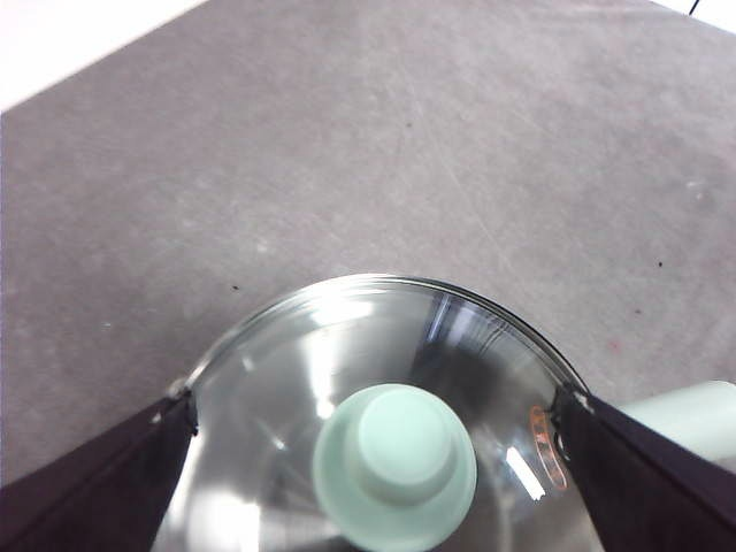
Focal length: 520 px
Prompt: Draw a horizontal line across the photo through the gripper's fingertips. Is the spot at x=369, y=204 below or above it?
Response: Above.

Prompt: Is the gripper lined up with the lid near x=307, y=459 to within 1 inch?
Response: No.

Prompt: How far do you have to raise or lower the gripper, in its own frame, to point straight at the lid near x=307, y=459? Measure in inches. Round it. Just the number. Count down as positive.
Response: 2

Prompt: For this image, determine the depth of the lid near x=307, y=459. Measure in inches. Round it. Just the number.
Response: 7

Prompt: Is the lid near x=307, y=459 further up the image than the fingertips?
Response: No.

